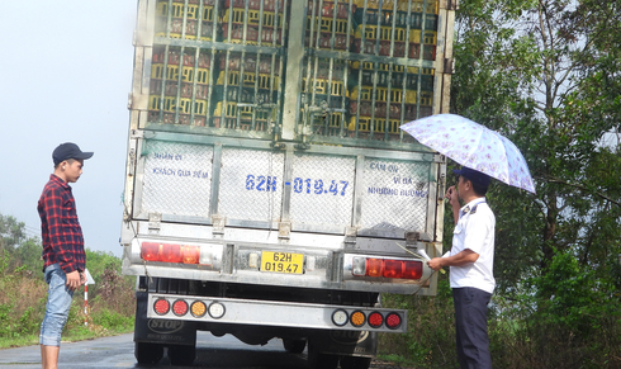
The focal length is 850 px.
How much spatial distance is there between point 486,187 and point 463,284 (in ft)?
2.49

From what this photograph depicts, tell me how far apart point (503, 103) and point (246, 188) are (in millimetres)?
6447

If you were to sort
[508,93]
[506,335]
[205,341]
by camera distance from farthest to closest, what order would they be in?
1. [205,341]
2. [508,93]
3. [506,335]

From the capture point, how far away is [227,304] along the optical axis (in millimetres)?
7189

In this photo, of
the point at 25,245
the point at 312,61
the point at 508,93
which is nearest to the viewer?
the point at 312,61

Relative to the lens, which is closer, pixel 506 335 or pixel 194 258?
pixel 194 258

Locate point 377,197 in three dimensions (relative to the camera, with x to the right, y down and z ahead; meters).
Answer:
(0.59, 0.11, 7.64)

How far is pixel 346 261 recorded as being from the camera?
7321mm

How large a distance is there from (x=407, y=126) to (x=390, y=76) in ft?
4.14

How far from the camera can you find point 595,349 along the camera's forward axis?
892 centimetres

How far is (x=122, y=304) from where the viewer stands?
36.0 m

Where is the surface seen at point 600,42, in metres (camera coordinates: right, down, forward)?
(4.03, -1.98, 11.97)

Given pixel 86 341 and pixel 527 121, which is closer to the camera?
pixel 527 121

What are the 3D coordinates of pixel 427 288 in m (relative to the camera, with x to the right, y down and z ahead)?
(1.02, 0.90, 7.48)

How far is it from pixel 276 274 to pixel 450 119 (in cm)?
196

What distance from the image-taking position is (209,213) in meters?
7.40

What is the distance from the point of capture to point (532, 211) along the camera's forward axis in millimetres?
12749

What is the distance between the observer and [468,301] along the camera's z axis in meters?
6.18

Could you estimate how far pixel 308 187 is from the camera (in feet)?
24.8

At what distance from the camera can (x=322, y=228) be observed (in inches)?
296

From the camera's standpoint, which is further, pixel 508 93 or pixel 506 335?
pixel 508 93

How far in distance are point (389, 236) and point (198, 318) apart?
6.02ft

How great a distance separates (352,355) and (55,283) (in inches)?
132
